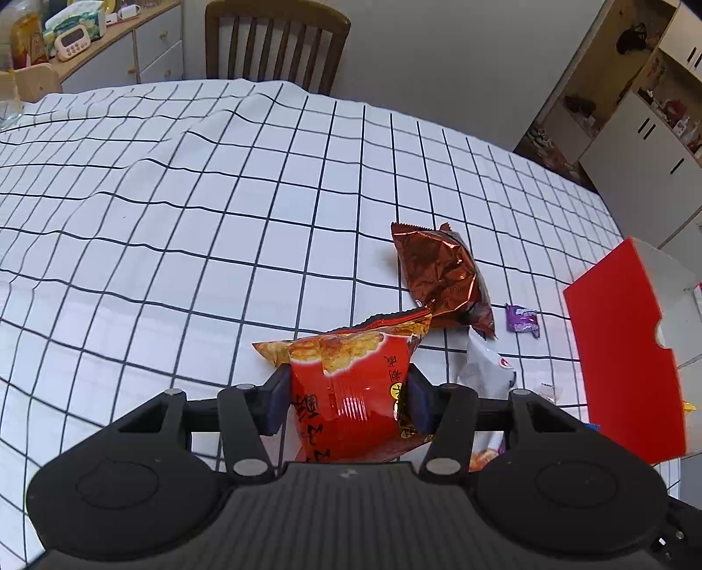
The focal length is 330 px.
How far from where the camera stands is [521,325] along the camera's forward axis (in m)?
0.255

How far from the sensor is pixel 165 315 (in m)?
0.198

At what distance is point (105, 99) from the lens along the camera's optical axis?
0.958ft

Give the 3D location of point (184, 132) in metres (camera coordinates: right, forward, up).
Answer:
(-0.166, 0.276, 0.163)

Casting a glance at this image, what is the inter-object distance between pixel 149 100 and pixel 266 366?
0.365m

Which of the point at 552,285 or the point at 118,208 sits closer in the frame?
the point at 118,208

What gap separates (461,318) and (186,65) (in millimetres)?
1095

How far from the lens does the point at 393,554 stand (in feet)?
0.127

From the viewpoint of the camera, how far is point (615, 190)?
152.8cm

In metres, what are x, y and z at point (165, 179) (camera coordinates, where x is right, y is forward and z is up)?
(-0.164, 0.251, 0.102)

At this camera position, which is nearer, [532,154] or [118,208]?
[118,208]

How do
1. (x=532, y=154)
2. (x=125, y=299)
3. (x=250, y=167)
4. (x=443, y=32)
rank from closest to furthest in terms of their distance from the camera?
(x=125, y=299) → (x=250, y=167) → (x=443, y=32) → (x=532, y=154)

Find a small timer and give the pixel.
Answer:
[70, 38]

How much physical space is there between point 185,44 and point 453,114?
922 millimetres

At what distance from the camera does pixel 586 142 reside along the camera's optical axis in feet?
5.695

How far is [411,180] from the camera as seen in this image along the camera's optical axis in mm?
319

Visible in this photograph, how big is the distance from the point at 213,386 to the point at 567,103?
9.851 feet

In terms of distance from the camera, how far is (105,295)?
191 millimetres
